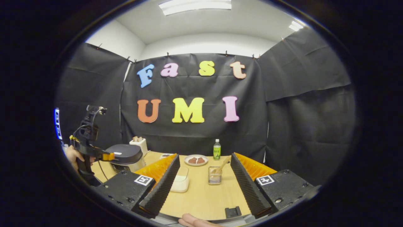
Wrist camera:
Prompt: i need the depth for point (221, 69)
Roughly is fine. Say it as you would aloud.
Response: One hundred fourteen centimetres.

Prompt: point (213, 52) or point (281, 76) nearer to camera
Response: Point (281, 76).

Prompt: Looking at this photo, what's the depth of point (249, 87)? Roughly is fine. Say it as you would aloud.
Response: One hundred six centimetres.

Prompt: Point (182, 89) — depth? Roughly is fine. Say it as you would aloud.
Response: One hundred eleven centimetres.

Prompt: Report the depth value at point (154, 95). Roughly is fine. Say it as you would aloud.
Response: One hundred eleven centimetres.

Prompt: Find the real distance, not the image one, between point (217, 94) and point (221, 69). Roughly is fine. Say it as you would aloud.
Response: Forty-one centimetres.

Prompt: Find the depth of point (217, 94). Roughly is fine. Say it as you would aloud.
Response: One hundred ten centimetres.

